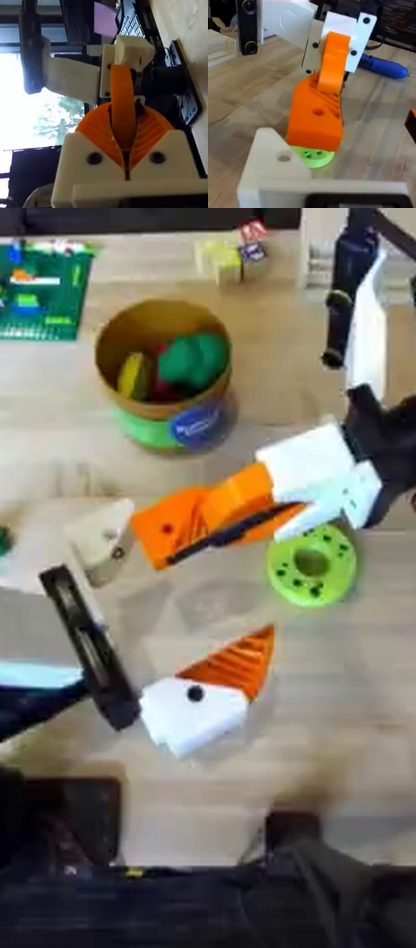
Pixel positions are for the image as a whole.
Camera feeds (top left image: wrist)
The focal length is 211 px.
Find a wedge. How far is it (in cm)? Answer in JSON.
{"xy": [133, 51], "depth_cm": 25.0}
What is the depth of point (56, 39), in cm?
342.1
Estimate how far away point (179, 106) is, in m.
0.486
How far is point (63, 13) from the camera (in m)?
2.160
